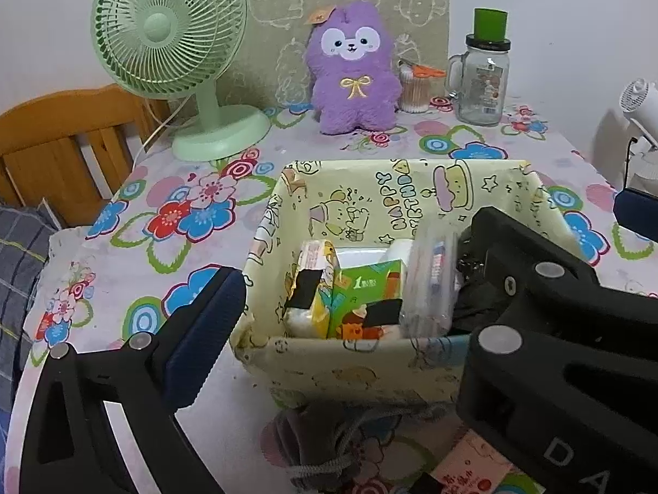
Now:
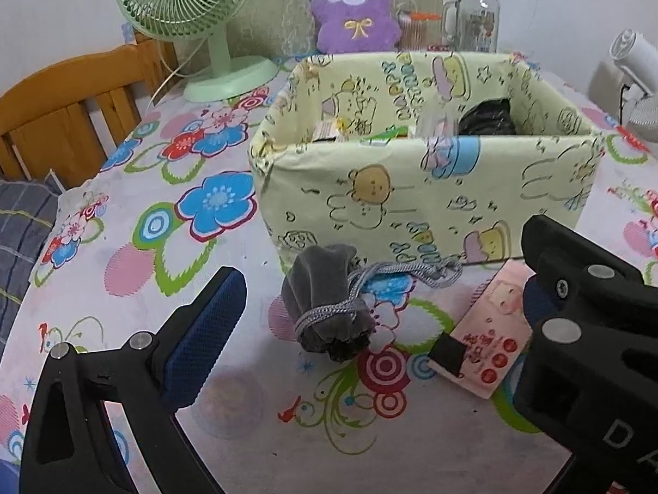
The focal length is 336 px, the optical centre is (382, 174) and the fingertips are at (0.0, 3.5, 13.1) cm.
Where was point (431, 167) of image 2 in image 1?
[419, 366]
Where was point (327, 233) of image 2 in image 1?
[314, 391]
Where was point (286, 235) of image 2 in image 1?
[275, 389]
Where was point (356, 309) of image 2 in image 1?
[342, 468]
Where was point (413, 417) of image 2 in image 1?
out of view
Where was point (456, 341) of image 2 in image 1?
[434, 480]
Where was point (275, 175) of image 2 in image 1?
[258, 362]
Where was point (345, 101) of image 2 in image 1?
[334, 210]
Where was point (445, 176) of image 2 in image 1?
[434, 367]
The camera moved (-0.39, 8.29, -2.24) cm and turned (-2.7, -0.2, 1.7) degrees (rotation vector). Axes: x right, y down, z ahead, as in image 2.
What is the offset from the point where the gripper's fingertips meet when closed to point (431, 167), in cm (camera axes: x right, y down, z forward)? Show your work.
In image 1: (419, 366)
Lens distortion: too large to triangulate
Depth ≈ 16.1 cm
Right of the camera = (x - centre x) × depth / focal length = (431 - 382) × 16.1 / 336 = 2.3 cm
Down from the camera = (y - centre y) × depth / focal length = (167 - 174) × 16.1 / 336 = -0.3 cm
From the fingertips = (right, down, depth) - fingertips = (2.3, -0.3, 16.1) - (0.0, 3.5, 13.1) = (2.3, -3.8, 3.0) cm
Would the fingertips close on that exact spot? no
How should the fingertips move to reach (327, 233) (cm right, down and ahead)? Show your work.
In image 1: (314, 391)
Lens distortion: too large to triangulate
Depth ≈ 18.6 cm
Right of the camera = (x - centre x) × depth / focal length = (327 - 382) × 18.6 / 336 = -3.0 cm
Down from the camera = (y - centre y) × depth / focal length = (233 - 174) × 18.6 / 336 = 3.3 cm
From the fingertips = (right, down, depth) - fingertips = (-3.0, 3.3, 18.6) - (0.0, 3.5, 13.1) = (-3.0, -0.2, 5.5) cm
Would the fingertips close on that exact spot? no
